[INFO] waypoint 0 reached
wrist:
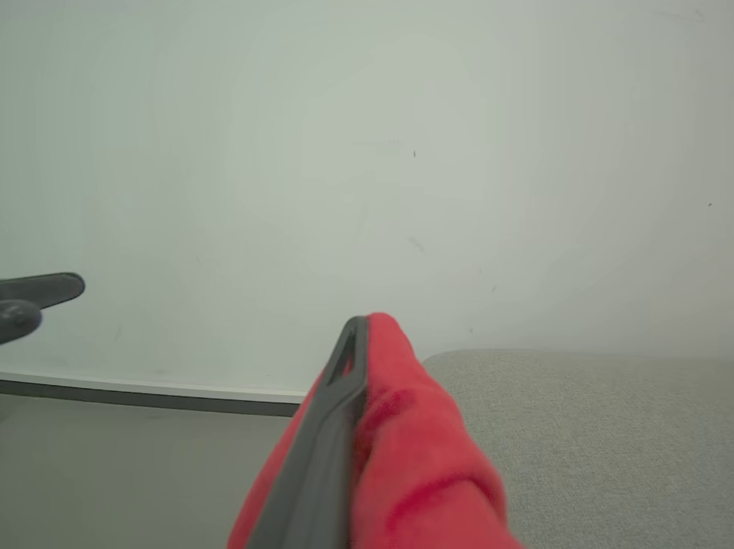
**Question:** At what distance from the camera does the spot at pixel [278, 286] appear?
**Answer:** 0.750 meters

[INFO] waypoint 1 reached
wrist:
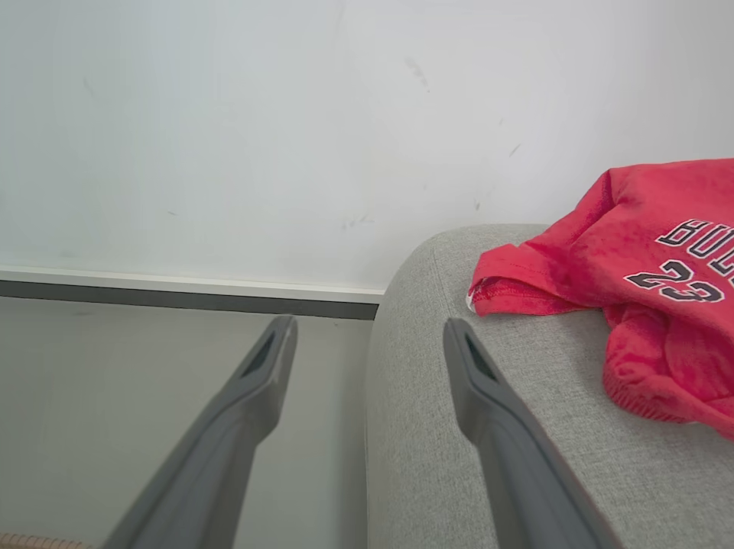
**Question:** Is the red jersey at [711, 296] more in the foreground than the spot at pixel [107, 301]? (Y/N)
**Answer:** Y

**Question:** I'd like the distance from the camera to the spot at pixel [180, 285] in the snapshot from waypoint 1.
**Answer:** 0.656 meters

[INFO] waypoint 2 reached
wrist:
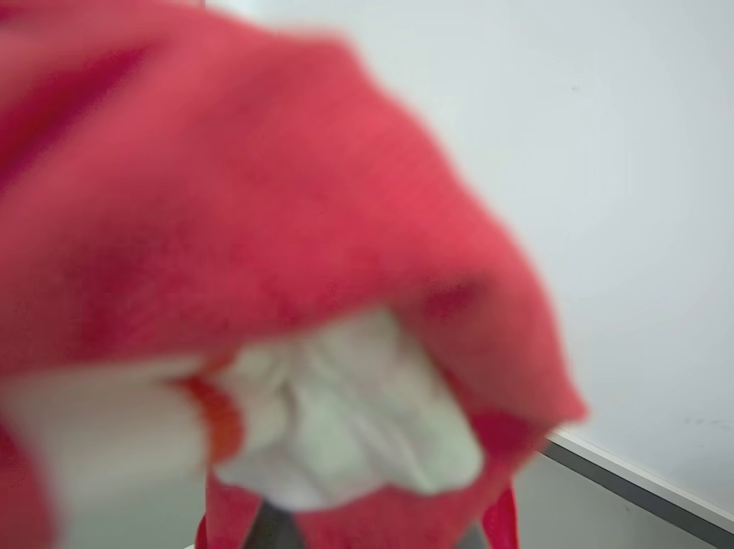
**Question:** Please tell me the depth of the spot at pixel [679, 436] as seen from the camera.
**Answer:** 0.528 meters

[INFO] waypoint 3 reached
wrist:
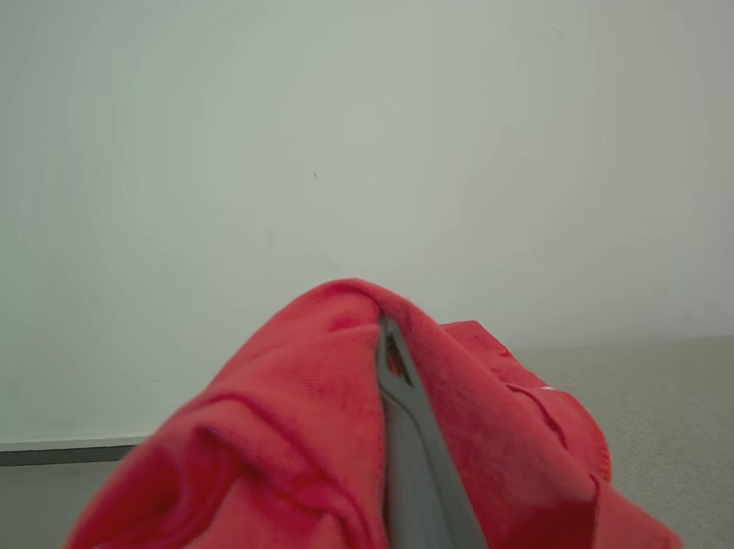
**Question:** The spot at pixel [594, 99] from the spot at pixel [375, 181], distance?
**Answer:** 0.421 meters

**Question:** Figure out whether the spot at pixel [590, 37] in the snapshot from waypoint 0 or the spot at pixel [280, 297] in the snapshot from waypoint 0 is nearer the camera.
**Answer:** the spot at pixel [590, 37] in the snapshot from waypoint 0

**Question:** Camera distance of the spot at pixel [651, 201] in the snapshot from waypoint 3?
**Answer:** 0.744 meters

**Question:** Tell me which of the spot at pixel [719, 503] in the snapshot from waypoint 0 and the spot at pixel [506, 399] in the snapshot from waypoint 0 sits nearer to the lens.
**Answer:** the spot at pixel [719, 503] in the snapshot from waypoint 0

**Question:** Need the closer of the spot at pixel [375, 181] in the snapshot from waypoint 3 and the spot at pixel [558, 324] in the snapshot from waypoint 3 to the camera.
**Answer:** the spot at pixel [375, 181] in the snapshot from waypoint 3

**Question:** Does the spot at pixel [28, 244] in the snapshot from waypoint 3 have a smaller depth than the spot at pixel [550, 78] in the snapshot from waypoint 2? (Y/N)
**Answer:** N

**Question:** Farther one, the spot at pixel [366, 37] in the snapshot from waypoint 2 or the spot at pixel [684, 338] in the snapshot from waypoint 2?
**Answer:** the spot at pixel [366, 37] in the snapshot from waypoint 2

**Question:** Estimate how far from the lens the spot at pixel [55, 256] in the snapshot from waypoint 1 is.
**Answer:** 0.629 meters

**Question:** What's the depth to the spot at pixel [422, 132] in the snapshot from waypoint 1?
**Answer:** 0.533 meters

